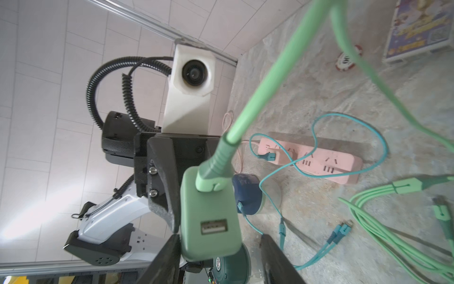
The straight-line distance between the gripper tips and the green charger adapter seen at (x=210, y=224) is 19 mm.
